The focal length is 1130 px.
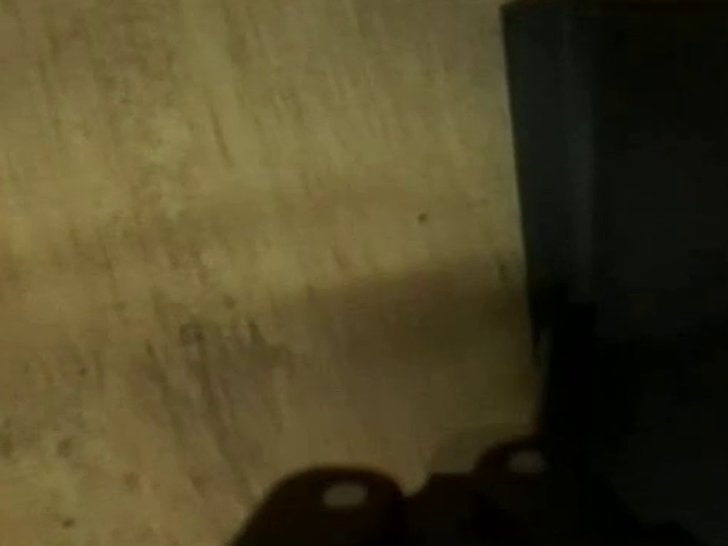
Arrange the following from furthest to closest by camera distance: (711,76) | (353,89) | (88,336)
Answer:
(88,336) > (353,89) > (711,76)

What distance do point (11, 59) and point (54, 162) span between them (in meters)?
0.018

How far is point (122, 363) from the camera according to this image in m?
0.216

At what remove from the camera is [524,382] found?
201mm

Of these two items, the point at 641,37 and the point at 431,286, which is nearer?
the point at 641,37

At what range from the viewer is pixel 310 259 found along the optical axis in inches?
7.97

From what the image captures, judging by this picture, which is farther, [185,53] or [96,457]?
[96,457]

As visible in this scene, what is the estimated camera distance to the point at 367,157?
0.639 feet

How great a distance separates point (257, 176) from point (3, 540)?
0.088m

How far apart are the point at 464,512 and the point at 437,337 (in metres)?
0.082

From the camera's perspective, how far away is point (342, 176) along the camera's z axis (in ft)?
0.645

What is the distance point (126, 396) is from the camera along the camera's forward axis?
0.218 m

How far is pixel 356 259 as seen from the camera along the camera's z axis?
0.658ft

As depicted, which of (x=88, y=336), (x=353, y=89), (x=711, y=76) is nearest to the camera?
(x=711, y=76)

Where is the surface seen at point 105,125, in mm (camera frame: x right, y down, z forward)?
(-42, -25, 202)

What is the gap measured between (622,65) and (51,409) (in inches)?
5.01

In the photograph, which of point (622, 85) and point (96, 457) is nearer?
point (622, 85)

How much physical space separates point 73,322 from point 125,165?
31 mm

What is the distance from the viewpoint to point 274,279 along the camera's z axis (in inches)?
8.07

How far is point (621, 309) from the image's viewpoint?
0.155 metres

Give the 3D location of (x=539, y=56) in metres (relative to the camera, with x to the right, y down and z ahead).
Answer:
(0.027, -0.034, 0.177)

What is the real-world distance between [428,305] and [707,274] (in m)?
0.062

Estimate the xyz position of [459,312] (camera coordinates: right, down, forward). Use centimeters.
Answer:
(1.7, 0.7, 20.0)
